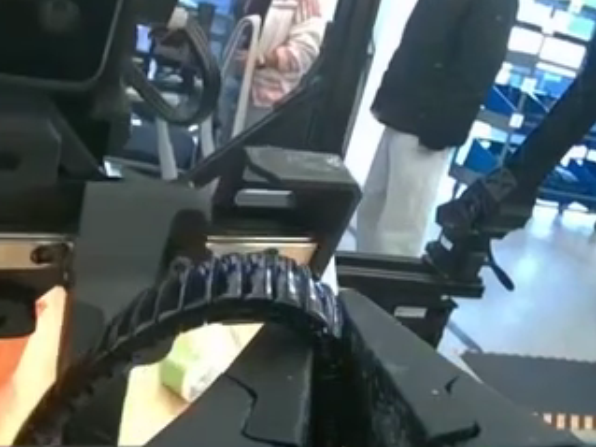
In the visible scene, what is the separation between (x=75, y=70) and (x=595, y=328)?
3.638 meters

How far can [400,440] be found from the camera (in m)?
0.067

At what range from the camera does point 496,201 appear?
758 millimetres

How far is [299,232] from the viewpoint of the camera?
7.03 inches

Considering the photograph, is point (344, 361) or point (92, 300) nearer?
point (344, 361)

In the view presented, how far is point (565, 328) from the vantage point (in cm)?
320.8

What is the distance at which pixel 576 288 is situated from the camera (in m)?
3.899

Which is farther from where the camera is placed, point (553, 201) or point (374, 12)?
point (553, 201)

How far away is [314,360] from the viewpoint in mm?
83

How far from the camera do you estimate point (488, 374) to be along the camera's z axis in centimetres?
249.1

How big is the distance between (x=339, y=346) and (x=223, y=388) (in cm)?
2.5

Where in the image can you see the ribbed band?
(312, 311)

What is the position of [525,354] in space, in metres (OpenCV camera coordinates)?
(1.029, 0.592, 2.781)

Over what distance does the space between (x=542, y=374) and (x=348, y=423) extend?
9.163 feet

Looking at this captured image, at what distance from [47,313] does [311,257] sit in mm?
422

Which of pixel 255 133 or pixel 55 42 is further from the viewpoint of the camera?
pixel 255 133

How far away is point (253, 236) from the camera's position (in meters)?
0.172

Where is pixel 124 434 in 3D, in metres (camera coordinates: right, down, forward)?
(-0.119, 0.144, 0.409)
